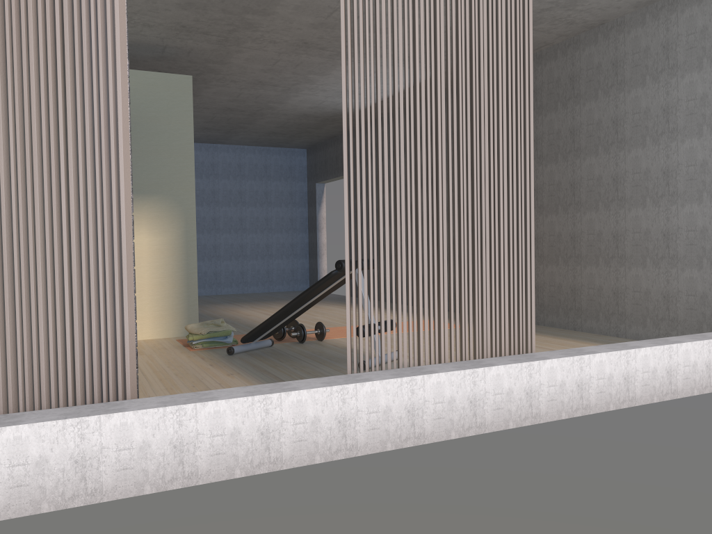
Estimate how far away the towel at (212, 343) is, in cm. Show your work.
Edges: (190, 345), (238, 341)
Real size ≈ 42.1 cm
Apparent size = √((238 − 190)² + (345 − 341)²) = 48 px
Focal length ≈ 620 px
Depth = focal length × real size / apparent size = 620 × 42.1 / 48 = 543.8 cm
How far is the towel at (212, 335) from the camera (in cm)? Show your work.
Edges: (186, 338), (231, 333)
Real size ≈ 39.4 cm
Apparent size = √((231 − 186)² + (338 − 333)²) = 45 px
Depth = focal length × real size / apparent size = 620 × 39.4 / 45 = 542.8 cm
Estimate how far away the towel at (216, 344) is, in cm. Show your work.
Edges: (188, 345), (238, 342)
Real size ≈ 43.2 cm
Apparent size = √((238 − 188)² + (345 − 342)²) = 50 px
Depth = focal length × real size / apparent size = 620 × 43.2 / 50 = 535.7 cm
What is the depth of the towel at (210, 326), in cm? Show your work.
Edges: (185, 329), (229, 324)
Real size ≈ 38.3 cm
Apparent size = √((229 − 185)² + (329 − 324)²) = 44 px
Depth = focal length × real size / apparent size = 620 × 38.3 / 44 = 539.7 cm
